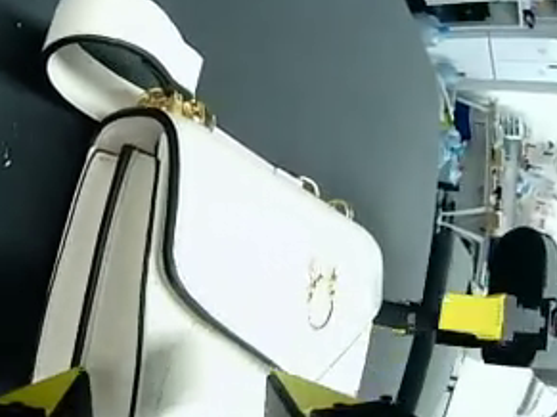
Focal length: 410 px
| depth to the surface at (x=289, y=360) (centimetres) | 15 |
| farther item, the surface at (x=475, y=215) vs the surface at (x=177, y=106) | surface at (x=475, y=215) |
| nearer the camera, the surface at (x=301, y=310) or the surface at (x=44, y=37) | surface at (x=44, y=37) |
